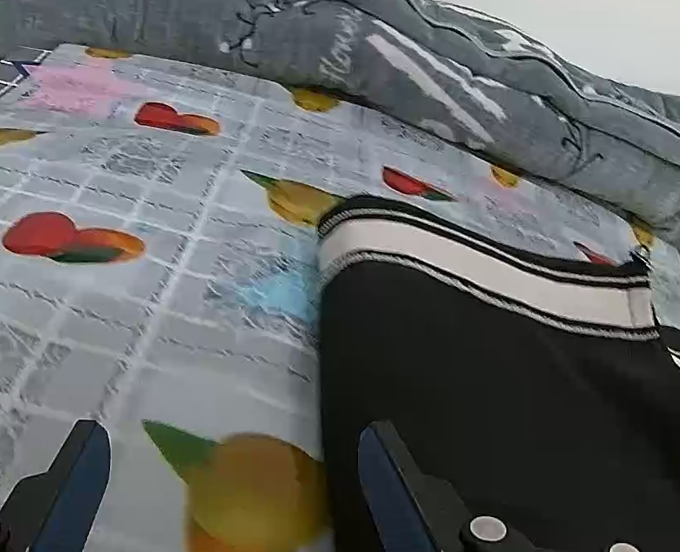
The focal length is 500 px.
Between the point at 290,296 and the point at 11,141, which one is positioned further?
the point at 11,141

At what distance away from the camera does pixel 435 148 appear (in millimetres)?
553

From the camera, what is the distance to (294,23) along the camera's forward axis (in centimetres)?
51.8

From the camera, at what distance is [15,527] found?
0.06 m

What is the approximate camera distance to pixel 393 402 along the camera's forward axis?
199mm

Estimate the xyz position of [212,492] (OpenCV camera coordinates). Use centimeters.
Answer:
(-4.2, 7.6, 16.0)

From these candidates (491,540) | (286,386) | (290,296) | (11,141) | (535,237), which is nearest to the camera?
(491,540)

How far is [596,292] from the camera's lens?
0.32 metres

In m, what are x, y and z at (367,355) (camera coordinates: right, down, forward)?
(0.012, 0.034, 0.214)

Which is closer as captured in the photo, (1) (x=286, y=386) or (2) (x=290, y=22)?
(1) (x=286, y=386)

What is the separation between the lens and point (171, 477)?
0.520 ft

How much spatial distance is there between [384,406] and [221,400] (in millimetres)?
65

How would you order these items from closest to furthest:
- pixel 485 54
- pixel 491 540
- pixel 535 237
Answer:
pixel 491 540 < pixel 535 237 < pixel 485 54

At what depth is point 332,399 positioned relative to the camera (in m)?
0.20

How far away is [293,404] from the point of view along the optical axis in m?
0.20

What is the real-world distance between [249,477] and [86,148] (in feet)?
0.94

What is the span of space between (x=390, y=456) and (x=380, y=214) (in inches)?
8.04

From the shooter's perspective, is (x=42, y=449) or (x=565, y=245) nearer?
(x=42, y=449)

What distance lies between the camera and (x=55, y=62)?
44.6 centimetres

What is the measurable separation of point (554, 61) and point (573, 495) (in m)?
0.55

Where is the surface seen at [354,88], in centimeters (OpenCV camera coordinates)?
(2.2, -20.9, 53.9)

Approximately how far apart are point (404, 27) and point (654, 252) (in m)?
0.44

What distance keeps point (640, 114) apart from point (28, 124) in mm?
705
